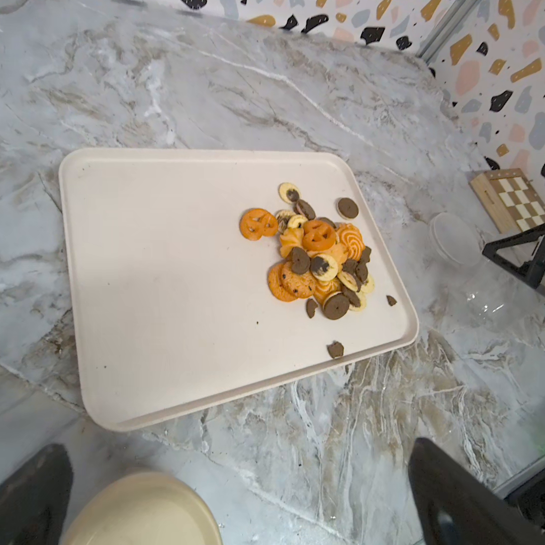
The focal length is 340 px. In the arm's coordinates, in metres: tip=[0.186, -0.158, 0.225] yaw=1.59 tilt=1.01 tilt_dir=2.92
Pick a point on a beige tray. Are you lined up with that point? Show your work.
Beige tray: at (188, 339)
Going straight down, the gripper lands at: (148, 460)
Gap right in the picture: about 0.025 m
Gap up in the picture: about 0.095 m
Picture right, in the arm's axes = (cos(yaw), sin(yaw)) = (cos(1.59), sin(1.59)) = (-0.019, 1.000)
Picture up, in the arm's axes = (-sin(yaw), cos(yaw)) = (-1.000, -0.019)
Move = gap right * picture right + gap up * picture up = 0.025 * (-0.019, 1.000) + 0.095 * (-1.000, -0.019) = (-0.095, 0.023) m
New position = tip + move = (0.186, -0.158) + (-0.095, 0.023) = (0.091, -0.135) m
Length of the move = sqrt((-0.095)^2 + 0.023^2) = 0.098 m
Lined up (within 0.02 m)? 0.098 >= 0.02, so no
